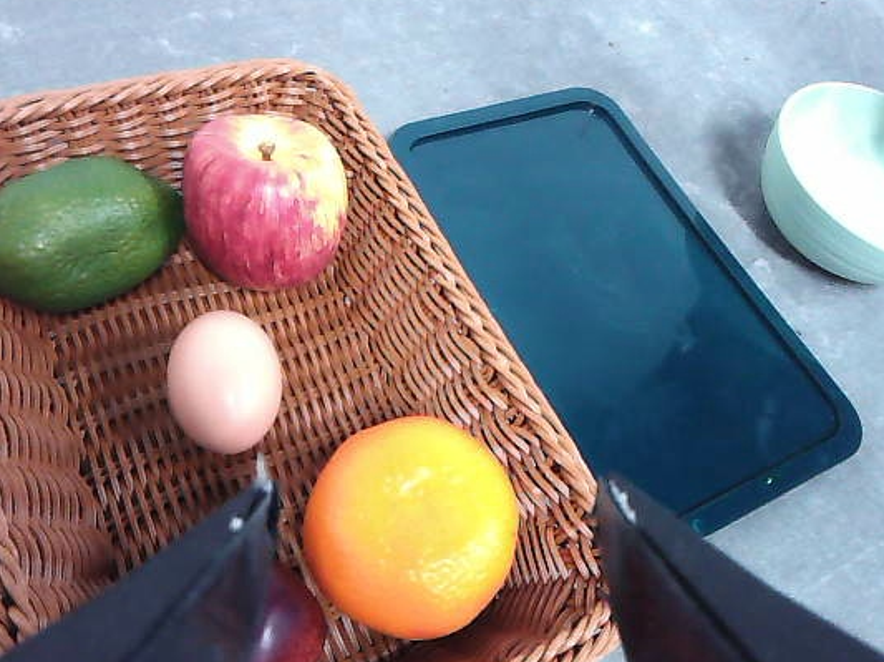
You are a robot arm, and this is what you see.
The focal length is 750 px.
[request] I'd like to know the width of the apple seen at x=266, y=198.
Options: 3 cm | 7 cm | 5 cm
[reply] 7 cm
[request] Which one is closer up, the dark red fruit seen at x=286, y=641 or the apple seen at x=266, y=198?
Options: the apple | the dark red fruit
[reply] the dark red fruit
[request] will need to grip the orange seen at x=410, y=528, how wide is it
Options: 7 cm | 13 cm
[reply] 7 cm
